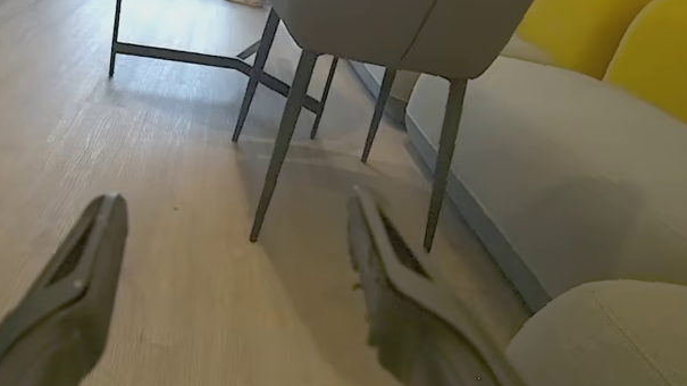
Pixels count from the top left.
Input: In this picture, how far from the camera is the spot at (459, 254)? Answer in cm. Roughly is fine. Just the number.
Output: 132
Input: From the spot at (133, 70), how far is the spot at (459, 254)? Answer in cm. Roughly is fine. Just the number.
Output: 124
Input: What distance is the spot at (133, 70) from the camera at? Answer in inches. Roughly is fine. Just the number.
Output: 72
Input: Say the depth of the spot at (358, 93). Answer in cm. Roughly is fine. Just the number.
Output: 219
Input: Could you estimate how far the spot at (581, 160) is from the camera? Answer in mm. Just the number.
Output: 1094
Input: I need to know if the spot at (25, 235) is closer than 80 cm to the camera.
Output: no
